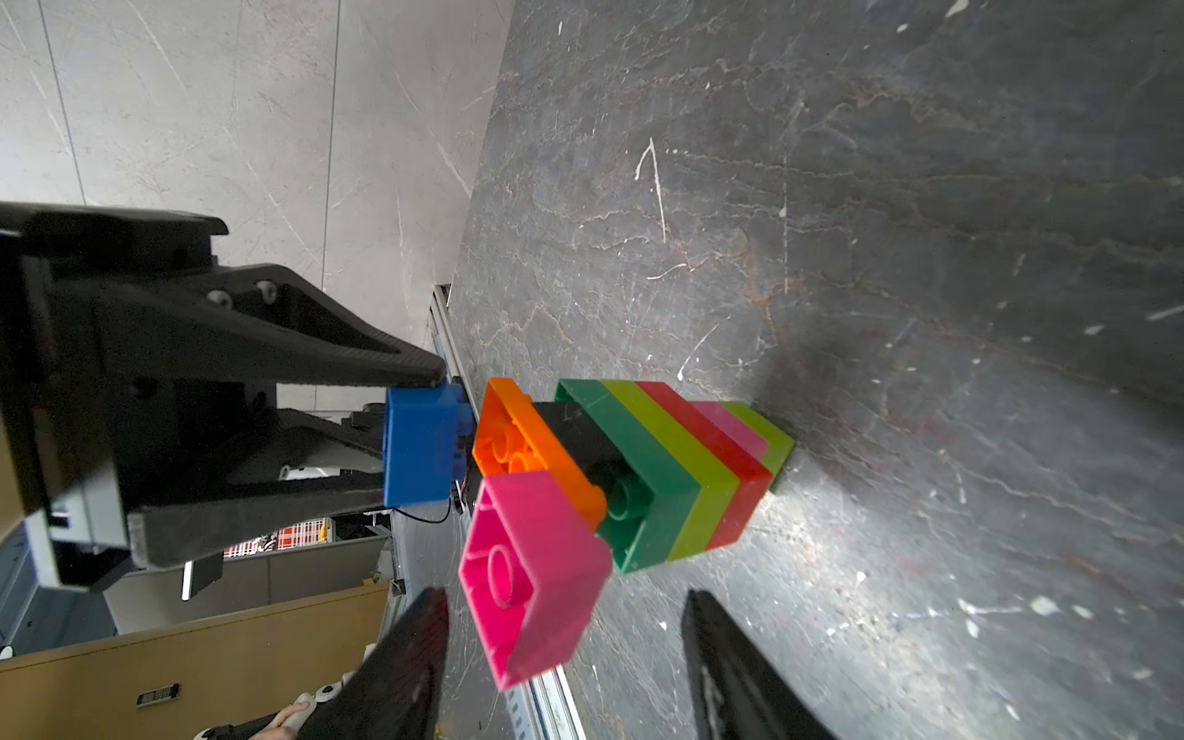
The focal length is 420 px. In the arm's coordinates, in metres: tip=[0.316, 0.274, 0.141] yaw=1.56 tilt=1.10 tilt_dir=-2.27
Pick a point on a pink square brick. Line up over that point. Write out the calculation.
Pink square brick: pixel (531, 578)
Going straight down, the gripper lands at: (574, 608)
Gap right in the image ≈ 0.008 m, after correcting for the viewing angle (in raw pixels, the point is left of the landing spot)
Gap up in the image ≈ 0.011 m
Image right, in the arm's axes = (cos(yaw), sin(yaw)) = (cos(1.56), sin(1.56)) = (0.011, 1.000)
Image up, in the arm's axes = (-sin(yaw), cos(yaw)) = (-1.000, 0.011)
Move = gap right × image right + gap up × image up = 0.008 × (0.011, 1.000) + 0.011 × (-1.000, 0.011) = (-0.011, 0.008) m
Target = tip + move = (0.316, 0.274) + (-0.011, 0.008) = (0.305, 0.282) m
Distance to move = √((-0.011)² + 0.008²) = 0.014 m
Lined up to begin with (within 0.02 m)? 0.014 < 0.02, so yes
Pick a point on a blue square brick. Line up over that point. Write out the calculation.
Blue square brick: pixel (420, 448)
Going straight down, the gripper lands at: (574, 608)
Gap right in the image ≈ -0.047 m
Gap up in the image ≈ 0.032 m
Image right, in the arm's axes = (cos(yaw), sin(yaw)) = (cos(1.56), sin(1.56)) = (0.011, 1.000)
Image up, in the arm's axes = (-sin(yaw), cos(yaw)) = (-1.000, 0.011)
Move = gap right × image right + gap up × image up = -0.047 × (0.011, 1.000) + 0.032 × (-1.000, 0.011) = (-0.033, -0.047) m
Target = tip + move = (0.316, 0.274) + (-0.033, -0.047) = (0.283, 0.227) m
Distance to move = √((-0.033)² + (-0.047)²) = 0.057 m
Lined up to begin with (within 0.02 m)? 0.057 ≥ 0.02, so no
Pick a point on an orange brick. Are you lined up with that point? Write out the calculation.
Orange brick: pixel (531, 442)
Going straight down, the gripper lands at: (574, 608)
Gap right in the image ≈ -0.026 m
Gap up in the image ≈ 0.035 m
Image right, in the arm's axes = (cos(yaw), sin(yaw)) = (cos(1.56), sin(1.56)) = (0.011, 1.000)
Image up, in the arm's axes = (-sin(yaw), cos(yaw)) = (-1.000, 0.011)
Move = gap right × image right + gap up × image up = -0.026 × (0.011, 1.000) + 0.035 × (-1.000, 0.011) = (-0.035, -0.026) m
Target = tip + move = (0.316, 0.274) + (-0.035, -0.026) = (0.281, 0.248) m
Distance to move = √((-0.035)² + (-0.026)²) = 0.044 m
Lined up (within 0.02 m)? 0.044 ≥ 0.02, so no
